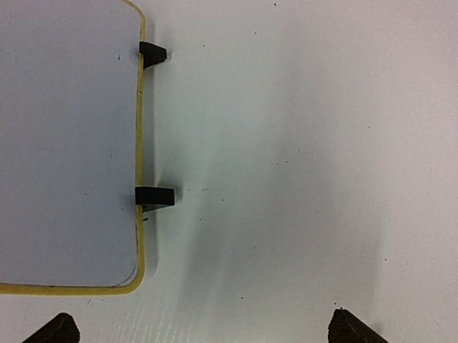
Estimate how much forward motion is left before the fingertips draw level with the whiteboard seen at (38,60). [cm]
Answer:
13.4 cm
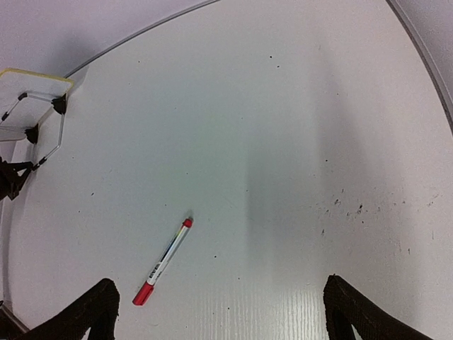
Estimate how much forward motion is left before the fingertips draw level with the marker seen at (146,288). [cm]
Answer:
12.2 cm
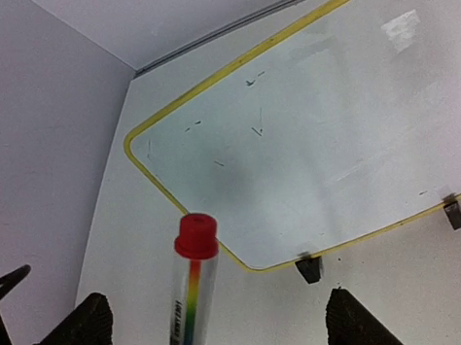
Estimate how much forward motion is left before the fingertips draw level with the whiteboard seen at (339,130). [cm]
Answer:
14.8 cm
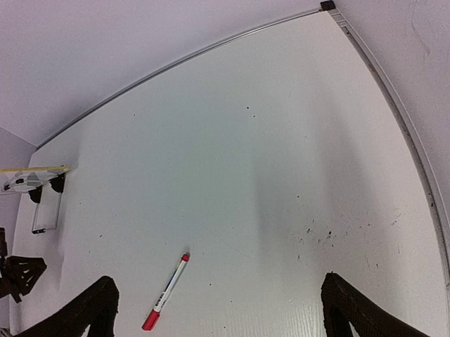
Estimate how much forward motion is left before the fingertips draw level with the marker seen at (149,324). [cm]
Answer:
10.4 cm
